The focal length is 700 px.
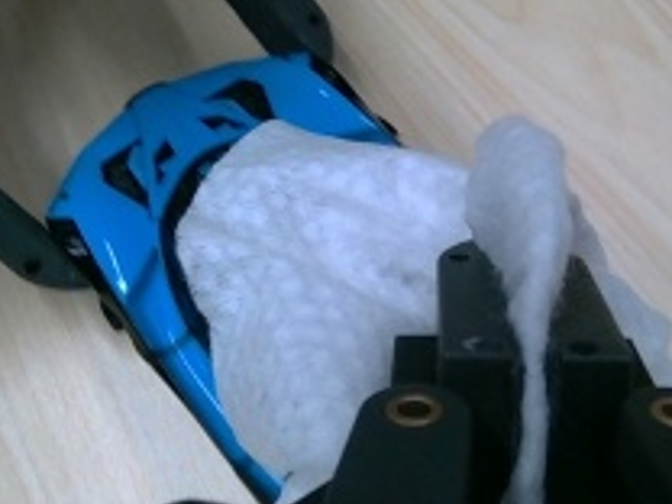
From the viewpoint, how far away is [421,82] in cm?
17.9

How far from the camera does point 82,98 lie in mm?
189

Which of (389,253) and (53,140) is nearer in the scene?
(389,253)

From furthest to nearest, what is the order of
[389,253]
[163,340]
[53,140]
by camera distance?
[53,140], [163,340], [389,253]

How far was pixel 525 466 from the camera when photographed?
73 millimetres

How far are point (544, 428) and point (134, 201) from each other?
0.100 m

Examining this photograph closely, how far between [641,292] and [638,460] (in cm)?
9.4

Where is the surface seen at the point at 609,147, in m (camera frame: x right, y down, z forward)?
(0.066, -0.025, 0.162)

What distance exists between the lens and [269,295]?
92 mm

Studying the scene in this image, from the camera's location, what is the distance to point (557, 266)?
0.077 m

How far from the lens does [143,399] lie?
0.493 ft

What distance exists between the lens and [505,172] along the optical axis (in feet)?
0.276

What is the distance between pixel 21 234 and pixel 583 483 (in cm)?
11.4

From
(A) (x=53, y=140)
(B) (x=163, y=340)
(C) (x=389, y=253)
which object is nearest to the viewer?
(C) (x=389, y=253)

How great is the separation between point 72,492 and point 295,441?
0.260 feet

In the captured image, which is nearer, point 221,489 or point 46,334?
point 221,489

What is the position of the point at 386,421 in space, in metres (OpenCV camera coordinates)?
(0.005, 0.015, 0.064)

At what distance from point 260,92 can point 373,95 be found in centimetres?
3.5

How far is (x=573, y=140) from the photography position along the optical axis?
165 millimetres

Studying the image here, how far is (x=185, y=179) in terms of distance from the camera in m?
0.144

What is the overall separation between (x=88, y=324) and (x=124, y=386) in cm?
1.7

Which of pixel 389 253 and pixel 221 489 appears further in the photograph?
pixel 221 489

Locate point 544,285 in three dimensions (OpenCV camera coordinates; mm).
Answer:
(23, 4, 76)
